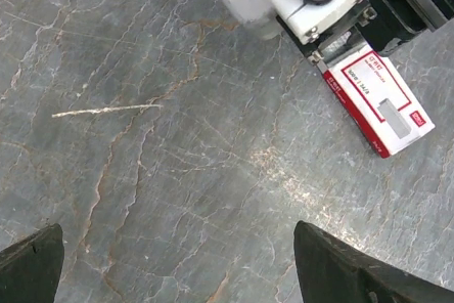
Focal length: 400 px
How far off is the thin pale scratch located at x=128, y=107 from the hand's fingertips? (in m)
0.132 meters
